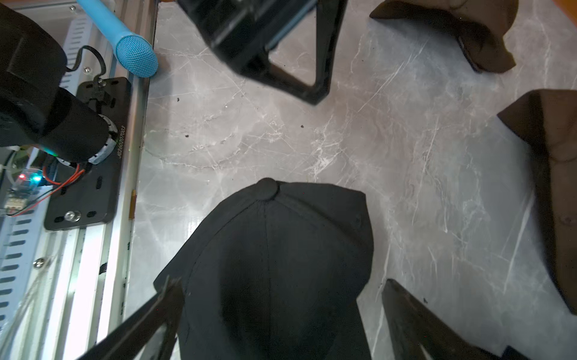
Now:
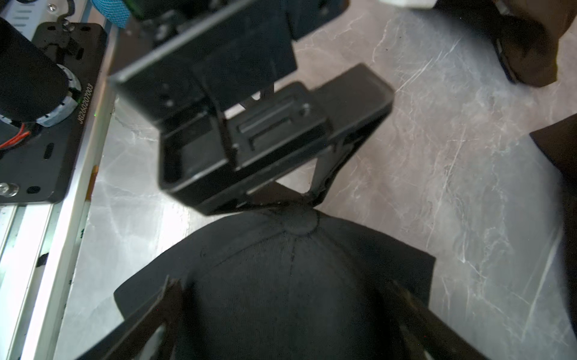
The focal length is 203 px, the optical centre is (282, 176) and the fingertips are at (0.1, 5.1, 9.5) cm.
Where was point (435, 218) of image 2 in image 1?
[418, 198]
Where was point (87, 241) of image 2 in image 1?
[135, 249]
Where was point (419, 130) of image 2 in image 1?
[397, 125]
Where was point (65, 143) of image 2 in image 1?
[111, 175]
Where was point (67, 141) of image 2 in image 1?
[112, 173]
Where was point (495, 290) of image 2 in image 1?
[476, 252]
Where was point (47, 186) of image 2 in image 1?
[101, 210]
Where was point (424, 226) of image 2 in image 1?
[408, 205]
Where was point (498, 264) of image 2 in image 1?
[477, 230]
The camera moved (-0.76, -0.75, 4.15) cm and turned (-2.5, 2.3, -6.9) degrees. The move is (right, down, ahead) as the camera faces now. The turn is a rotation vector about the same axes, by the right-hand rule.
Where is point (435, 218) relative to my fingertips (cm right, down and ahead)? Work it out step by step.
Same point in image 1: (418, 198)
Lens distortion: small
Without the rotation = (418, 198) rotated by (2.5, -2.3, 6.9) degrees = (403, 204)
Shift in x = 403 - 435 = -32 px
Pixels from centre = 403 - 282 = 121 px
Depth = (focal length * move right - pixels from centre * move ahead) / shift = (203 * (-0.76) - 121 * 4.15) / (-32) = (-154.28 - 502.15) / (-32) = -656.43 / (-32) = 20.5 cm
Right of the camera: about 15.6 cm
Down from the camera: about 4.1 cm
From the fingertips = (right, down, depth) - fingertips = (15.6, 4.1, 20.5) - (0.1, 5.1, 9.5) = (15.5, -1.0, 11.0) cm
If I closed now, would that point be between the fingertips? no
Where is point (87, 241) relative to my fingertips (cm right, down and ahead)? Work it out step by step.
Same point in image 1: (135, 249)
Lens distortion: small
Without the rotation = (135, 249) rotated by (2.5, -2.3, 6.9) degrees = (117, 222)
Shift in x = 117 - 87 = 30 px
Pixels from centre = 117 - 282 = -165 px
Depth = (focal length * move right - pixels from centre * move ahead) / shift = (203 * (-0.76) - (-165) * 4.15) / 30 = (-154.28 - (-684.75)) / 30 = 530.47 / 30 = 17.7 cm
Right of the camera: about -17.0 cm
Down from the camera: about 5.3 cm
From the fingertips = (right, down, depth) - fingertips = (-17.0, 5.3, 17.7) - (0.1, 5.1, 9.5) = (-17.1, 0.2, 8.2) cm
If I closed now, would that point be between the fingertips? no
